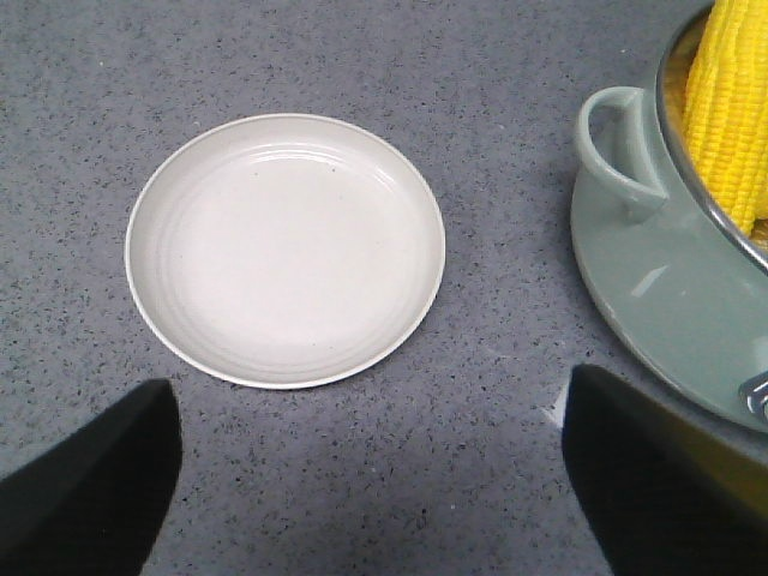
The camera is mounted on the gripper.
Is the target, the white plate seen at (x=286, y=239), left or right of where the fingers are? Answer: left
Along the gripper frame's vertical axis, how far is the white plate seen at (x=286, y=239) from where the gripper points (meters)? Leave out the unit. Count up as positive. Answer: -0.058
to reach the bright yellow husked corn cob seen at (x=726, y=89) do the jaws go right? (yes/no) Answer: yes
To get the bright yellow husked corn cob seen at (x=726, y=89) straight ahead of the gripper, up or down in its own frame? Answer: up
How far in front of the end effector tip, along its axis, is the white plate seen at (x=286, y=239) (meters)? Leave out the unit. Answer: 0.272
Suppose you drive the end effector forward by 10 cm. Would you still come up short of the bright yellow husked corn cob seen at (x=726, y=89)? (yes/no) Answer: yes
